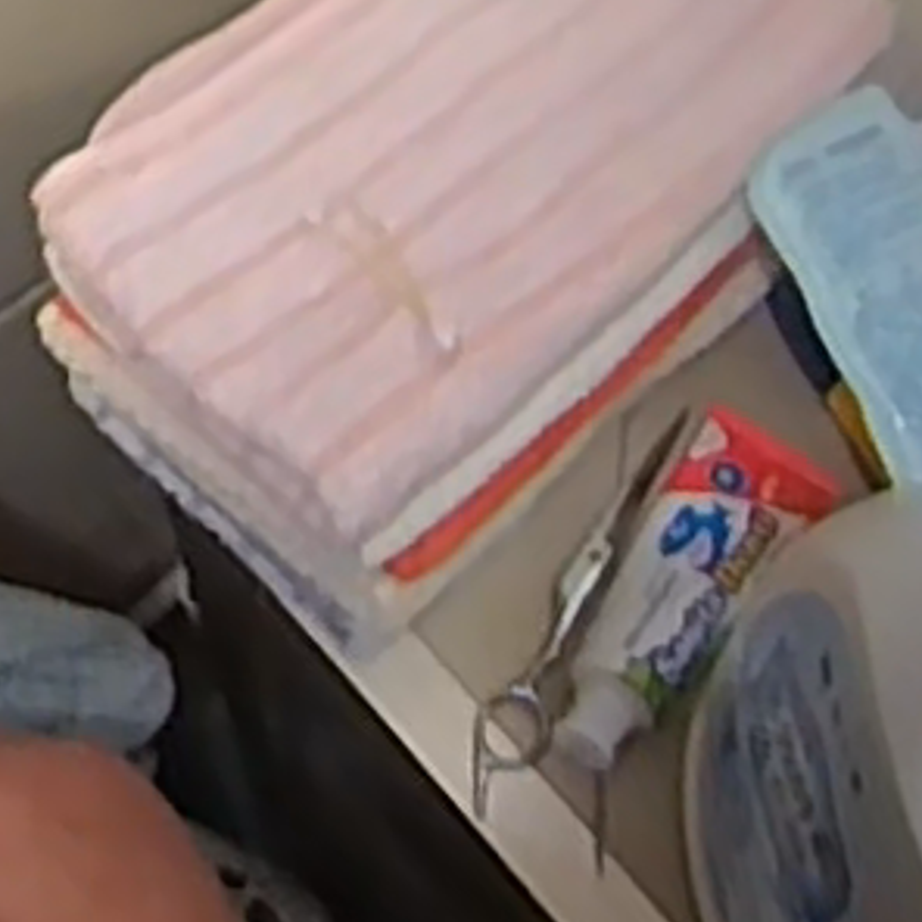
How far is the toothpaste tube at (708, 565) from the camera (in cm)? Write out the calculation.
Opposite edges: (800, 452), (552, 753)
True size ≈ 13.1 cm
Size in the image = sqrt((800 - 552)^2 + (753 - 452)^2) = 390 px
Focal length ≈ 2000 px
Depth = focal length * true size / size in the image = 2000 * 13.1 / 390 = 67.2 cm
